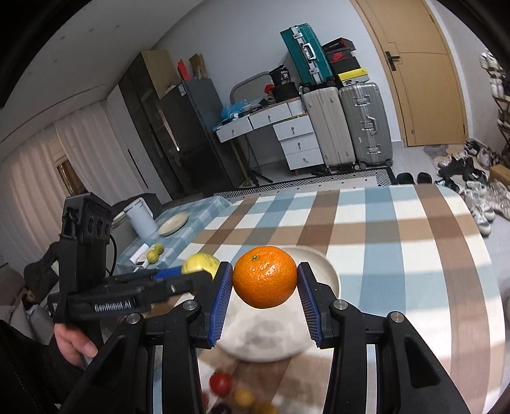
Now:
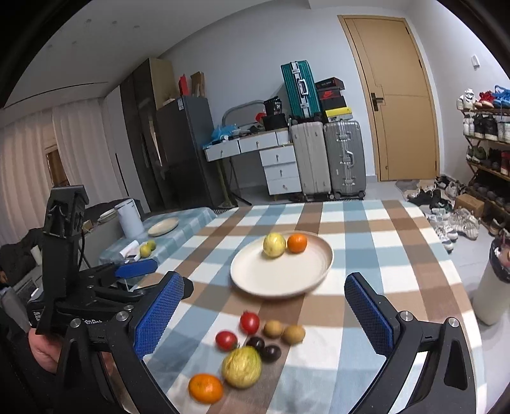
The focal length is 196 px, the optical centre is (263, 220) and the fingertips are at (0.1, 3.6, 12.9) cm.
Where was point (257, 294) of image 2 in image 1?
[232, 354]
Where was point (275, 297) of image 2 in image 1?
[251, 360]
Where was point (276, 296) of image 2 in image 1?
[253, 360]
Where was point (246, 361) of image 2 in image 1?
out of view
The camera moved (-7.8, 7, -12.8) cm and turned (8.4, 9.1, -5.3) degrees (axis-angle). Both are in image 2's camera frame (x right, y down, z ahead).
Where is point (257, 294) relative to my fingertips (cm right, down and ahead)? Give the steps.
In image 1: (232, 354)
Lens distortion: too large to triangulate
Depth ≈ 30.3 cm
Right of the camera ≈ -1.1 cm
Down from the camera ≈ 12.1 cm
From the fingertips = (right, down, depth) - fingertips = (-1.1, 12.1, 30.3) - (0.1, 3.6, 12.9) = (-1.2, 8.5, 17.4) cm
If I closed now, would that point be between the fingertips? no
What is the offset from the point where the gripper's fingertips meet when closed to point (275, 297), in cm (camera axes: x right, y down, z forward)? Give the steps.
In image 1: (251, 360)
Lens distortion: too large to triangulate
Depth ≈ 29.4 cm
Right of the camera ≈ 1.9 cm
Down from the camera ≈ 12.3 cm
From the fingertips = (right, down, depth) - fingertips = (1.9, 12.3, 29.4) - (0.1, 3.6, 12.9) = (1.8, 8.7, 16.5) cm
If I closed now, would that point be between the fingertips? no
